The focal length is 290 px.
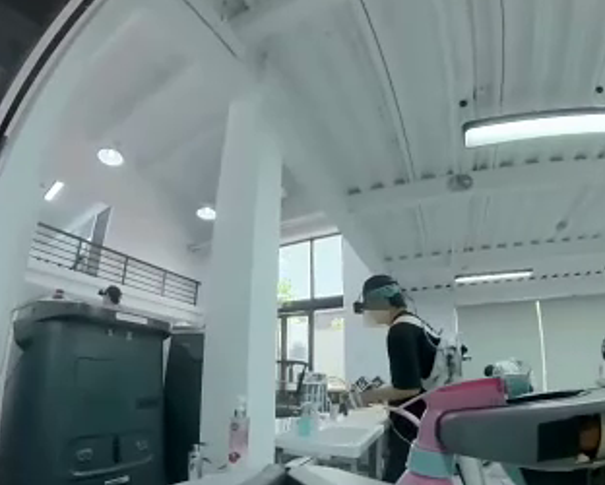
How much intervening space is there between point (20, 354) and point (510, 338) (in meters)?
6.761

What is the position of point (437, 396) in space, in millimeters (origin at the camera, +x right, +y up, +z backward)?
(86, -91, -156)

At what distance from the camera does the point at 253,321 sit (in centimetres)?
107.2

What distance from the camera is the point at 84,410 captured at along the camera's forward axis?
0.652 m

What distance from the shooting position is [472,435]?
124 millimetres

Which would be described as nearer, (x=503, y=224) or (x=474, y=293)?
(x=503, y=224)

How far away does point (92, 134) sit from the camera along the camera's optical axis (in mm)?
5051

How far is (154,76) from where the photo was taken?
170.77 inches

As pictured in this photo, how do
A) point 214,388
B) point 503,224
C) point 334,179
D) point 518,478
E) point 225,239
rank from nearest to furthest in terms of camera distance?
point 518,478
point 214,388
point 225,239
point 334,179
point 503,224

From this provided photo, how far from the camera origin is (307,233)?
674.5 centimetres

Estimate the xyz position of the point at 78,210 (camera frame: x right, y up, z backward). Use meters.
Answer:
(-4.800, 0.961, -5.563)

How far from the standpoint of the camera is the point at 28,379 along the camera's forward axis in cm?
59.7

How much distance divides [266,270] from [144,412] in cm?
75.0

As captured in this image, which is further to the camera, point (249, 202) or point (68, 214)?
point (68, 214)

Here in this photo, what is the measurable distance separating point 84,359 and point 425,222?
3.575 meters

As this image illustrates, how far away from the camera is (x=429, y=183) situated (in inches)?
106.21

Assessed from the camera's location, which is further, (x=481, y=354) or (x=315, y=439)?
(x=481, y=354)

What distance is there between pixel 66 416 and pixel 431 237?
409.1 cm

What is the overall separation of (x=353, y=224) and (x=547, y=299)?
16.112 feet

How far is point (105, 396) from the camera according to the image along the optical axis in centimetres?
73.0

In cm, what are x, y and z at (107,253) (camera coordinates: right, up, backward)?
(-404.1, -3.5, -548.0)

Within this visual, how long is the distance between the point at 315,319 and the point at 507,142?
4771 mm

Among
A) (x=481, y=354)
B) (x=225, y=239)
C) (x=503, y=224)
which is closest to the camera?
(x=225, y=239)
